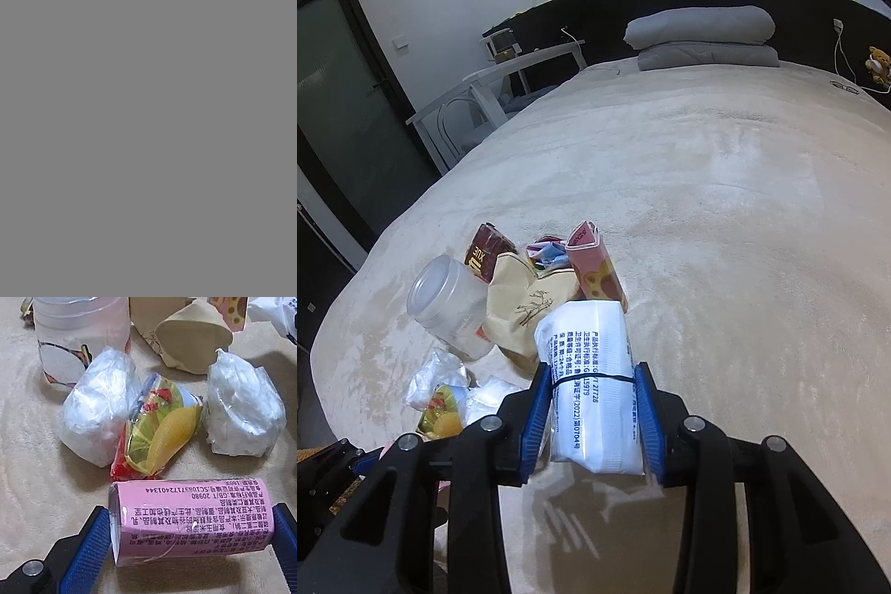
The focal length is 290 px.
Depth estimate for the colourful fruit wrapper seen at (x=158, y=430), please. Reply in plain English.
About 0.144 metres from the camera.

Next: the spot at (x=164, y=321) or the spot at (x=221, y=411), which is closer to the camera? Reply in plain English.
The spot at (x=221, y=411) sits closer.

Going by depth from the camera, is the spot at (x=45, y=348) the nearer one relative to the spot at (x=41, y=544)? Reply YES or NO.
NO.

Of the spot at (x=149, y=570) and the spot at (x=258, y=535), is the latter farther from the camera? Reply YES or NO.
NO.

From the camera, how far is the spot at (x=31, y=438)? Reply in plain English.
It's roughly 0.176 metres from the lens.

How far is it from the colourful fruit wrapper seen at (x=158, y=430) over to the spot at (x=164, y=321)? Reply in plain English.
roughly 0.082 metres

